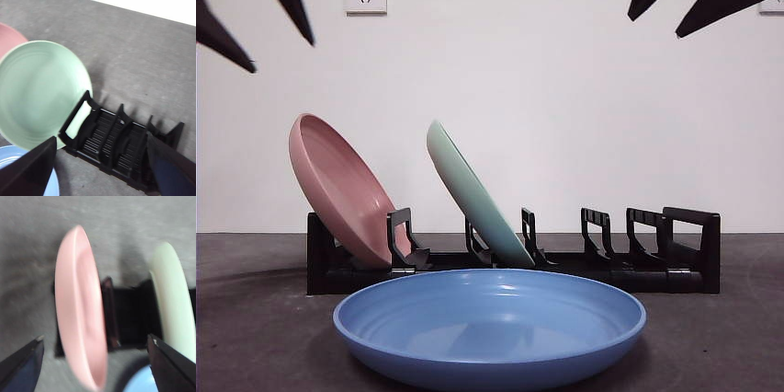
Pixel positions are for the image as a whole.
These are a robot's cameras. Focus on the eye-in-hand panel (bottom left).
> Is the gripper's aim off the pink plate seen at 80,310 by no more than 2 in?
Yes.
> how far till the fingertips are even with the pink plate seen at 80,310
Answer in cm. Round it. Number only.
7
